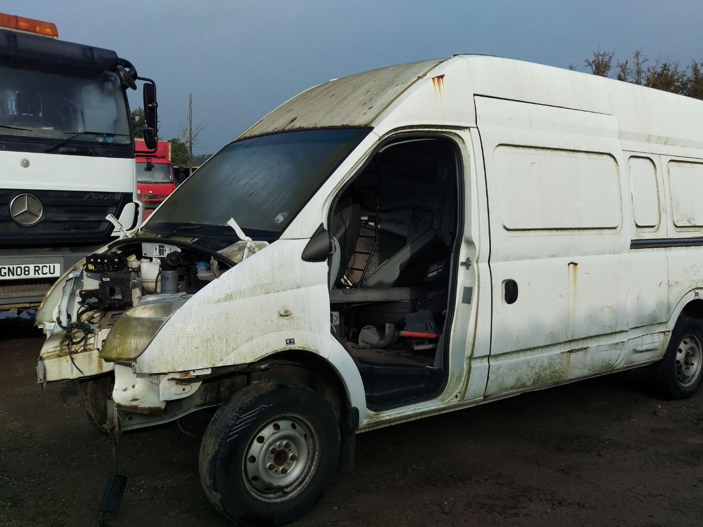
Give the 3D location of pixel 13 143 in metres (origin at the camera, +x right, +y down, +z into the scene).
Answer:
(-3.21, -1.15, 6.96)

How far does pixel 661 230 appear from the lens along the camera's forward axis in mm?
5622

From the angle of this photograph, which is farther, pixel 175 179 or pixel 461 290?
pixel 175 179

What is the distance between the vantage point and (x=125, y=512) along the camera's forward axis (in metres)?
3.92

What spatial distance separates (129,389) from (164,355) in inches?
12.6

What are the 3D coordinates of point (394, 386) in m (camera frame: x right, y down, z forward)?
(0.26, 0.74, 4.27)

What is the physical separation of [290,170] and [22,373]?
3.88m

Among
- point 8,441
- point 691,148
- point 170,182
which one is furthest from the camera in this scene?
point 170,182

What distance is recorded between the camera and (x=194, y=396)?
3688 millimetres

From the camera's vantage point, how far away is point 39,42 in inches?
290

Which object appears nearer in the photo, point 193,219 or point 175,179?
point 193,219

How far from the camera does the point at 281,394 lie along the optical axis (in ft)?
11.8

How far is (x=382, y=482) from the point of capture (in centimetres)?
430

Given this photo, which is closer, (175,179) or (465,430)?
(465,430)

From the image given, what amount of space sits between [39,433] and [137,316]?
221cm

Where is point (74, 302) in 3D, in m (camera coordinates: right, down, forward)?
(-1.68, 0.24, 4.43)

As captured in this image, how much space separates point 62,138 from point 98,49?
1.14 m

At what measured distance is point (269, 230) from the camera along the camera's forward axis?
3.86 m

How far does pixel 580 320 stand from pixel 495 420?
1088 millimetres

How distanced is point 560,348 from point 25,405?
4122 mm

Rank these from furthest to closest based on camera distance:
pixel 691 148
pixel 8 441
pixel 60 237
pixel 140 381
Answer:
pixel 60 237 → pixel 691 148 → pixel 8 441 → pixel 140 381

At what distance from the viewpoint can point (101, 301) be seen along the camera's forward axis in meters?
4.07

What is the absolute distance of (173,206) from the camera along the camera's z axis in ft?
16.3
